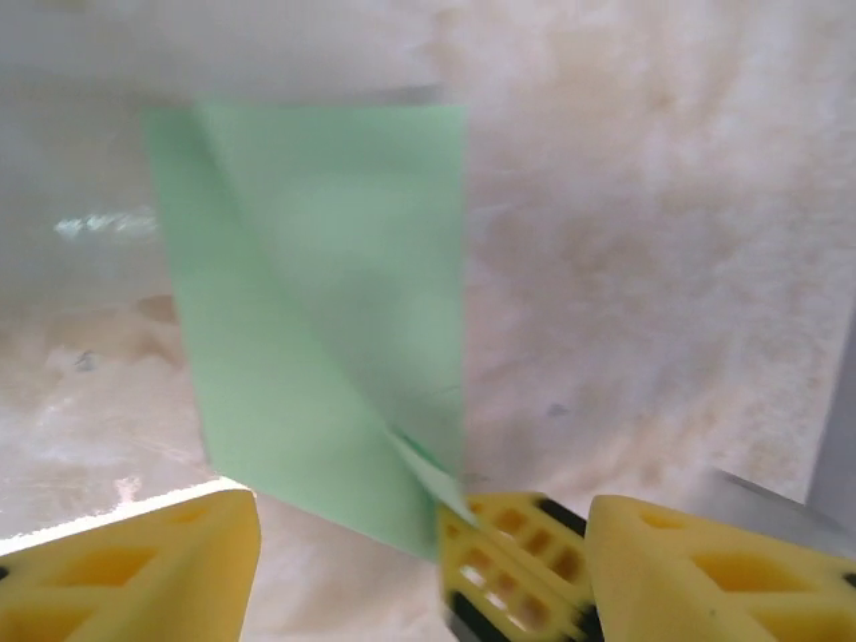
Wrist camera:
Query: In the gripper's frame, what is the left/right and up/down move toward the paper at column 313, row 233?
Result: left 3.2cm, up 2.9cm
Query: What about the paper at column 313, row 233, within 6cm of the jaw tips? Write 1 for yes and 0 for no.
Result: 0
